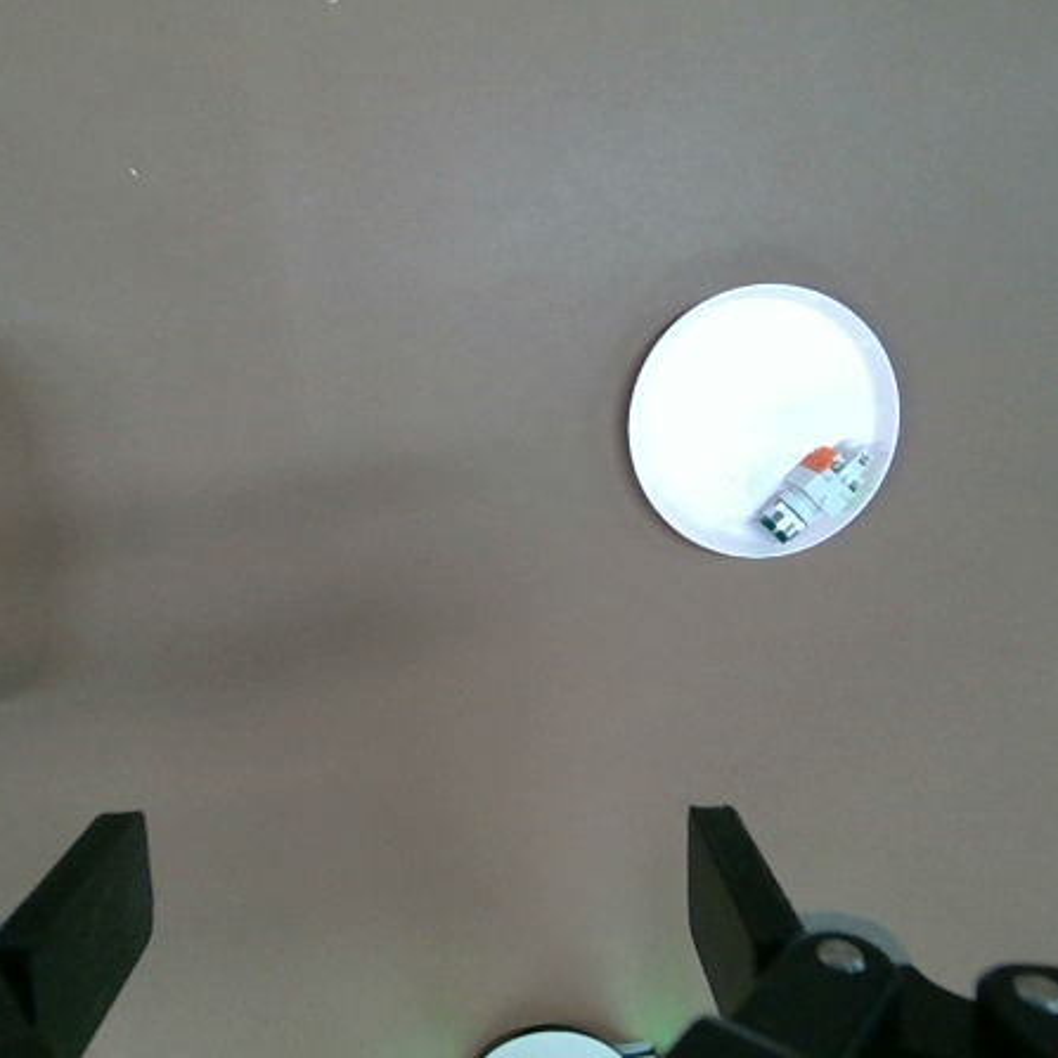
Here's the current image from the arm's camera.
Set the gripper width for the white plate at (720, 405): how wide is it?
Answer:
18.9 cm
How far from the camera would you say the white plate at (720, 405) is?
Answer:
62.3 cm
